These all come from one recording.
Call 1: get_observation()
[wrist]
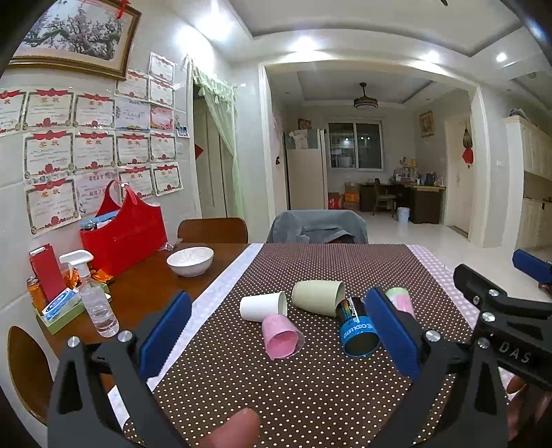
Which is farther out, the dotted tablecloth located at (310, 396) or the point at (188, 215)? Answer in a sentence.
Of the dotted tablecloth located at (310, 396) and the point at (188, 215), the one farther from the camera is the point at (188, 215).

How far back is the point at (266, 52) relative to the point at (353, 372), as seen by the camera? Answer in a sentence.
The point at (266, 52) is farther from the camera than the point at (353, 372) by 160.9 centimeters.

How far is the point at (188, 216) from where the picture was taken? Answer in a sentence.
The point at (188, 216) has a depth from the camera of 151.2 centimeters.

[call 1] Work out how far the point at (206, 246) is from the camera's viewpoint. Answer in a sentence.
The point at (206, 246) has a depth from the camera of 93.7 centimeters.

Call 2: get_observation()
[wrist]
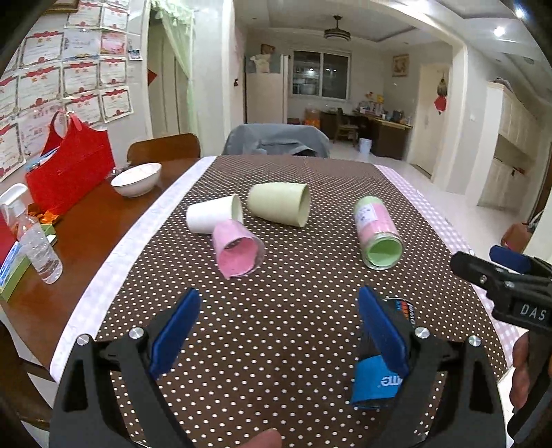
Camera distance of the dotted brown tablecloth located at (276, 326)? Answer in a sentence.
From the lens, the dotted brown tablecloth located at (276, 326) is about 23.3 centimeters away.

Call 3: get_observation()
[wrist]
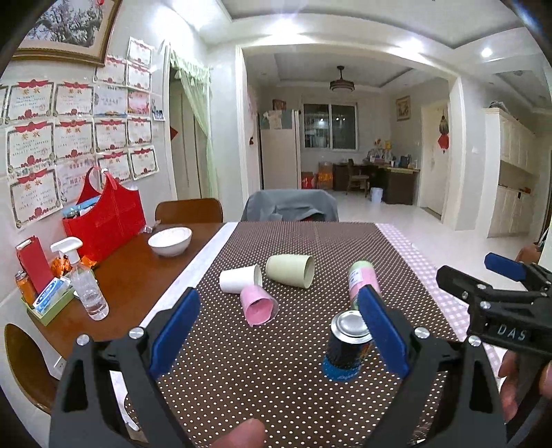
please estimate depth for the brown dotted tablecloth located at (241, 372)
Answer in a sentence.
The image puts the brown dotted tablecloth located at (241, 372) at a depth of 28.9 centimeters.

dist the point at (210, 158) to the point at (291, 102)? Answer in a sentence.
The segment joining the point at (210, 158) and the point at (291, 102) has a length of 317.0 centimeters.

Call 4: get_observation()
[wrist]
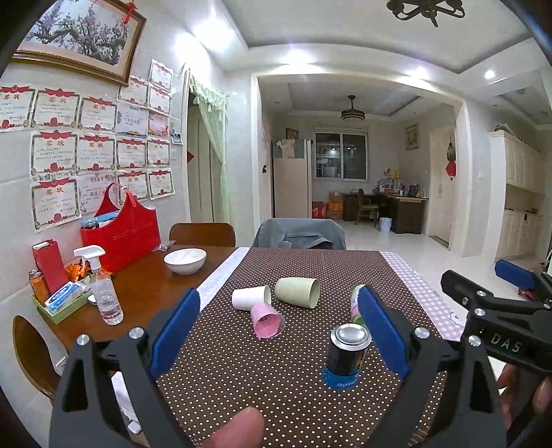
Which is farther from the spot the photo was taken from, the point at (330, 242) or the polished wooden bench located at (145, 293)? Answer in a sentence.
Between the point at (330, 242) and the polished wooden bench located at (145, 293), the object deeper in the scene is the point at (330, 242).

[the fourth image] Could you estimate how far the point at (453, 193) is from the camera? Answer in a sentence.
The camera sees the point at (453, 193) at a depth of 275.5 centimeters.

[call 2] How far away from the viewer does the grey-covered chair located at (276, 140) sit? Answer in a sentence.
In camera coordinates, the grey-covered chair located at (276, 140) has a depth of 95.4 centimeters.

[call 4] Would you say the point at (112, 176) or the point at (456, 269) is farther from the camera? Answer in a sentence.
Ranking the point at (112, 176) and the point at (456, 269) by depth, the farther comes out as the point at (456, 269).

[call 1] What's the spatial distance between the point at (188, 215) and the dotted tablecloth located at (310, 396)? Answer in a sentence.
A string stretched from the point at (188, 215) to the dotted tablecloth located at (310, 396) would measure 150.7 centimeters.

